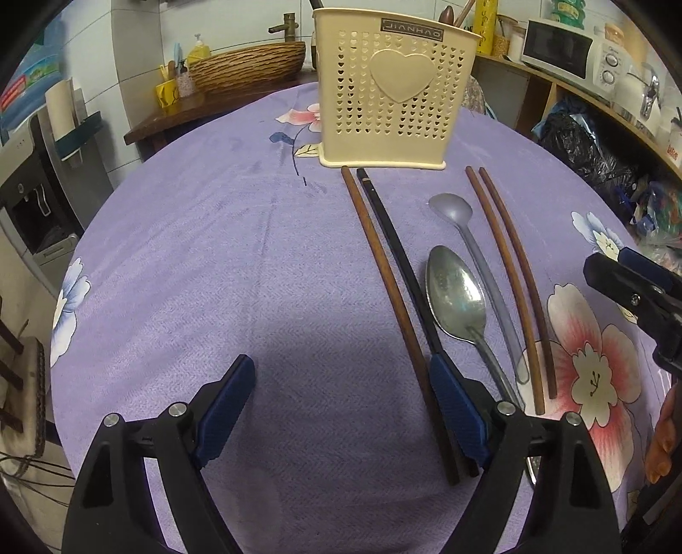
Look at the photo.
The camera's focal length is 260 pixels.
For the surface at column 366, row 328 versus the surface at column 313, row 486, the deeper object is the surface at column 366, row 328.
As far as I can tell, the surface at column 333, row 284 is 15.0 cm from the camera.
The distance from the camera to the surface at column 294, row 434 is 10.1 cm.
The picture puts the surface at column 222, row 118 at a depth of 35.3 cm.
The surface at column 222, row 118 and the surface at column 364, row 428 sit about 48.6 cm from each other.
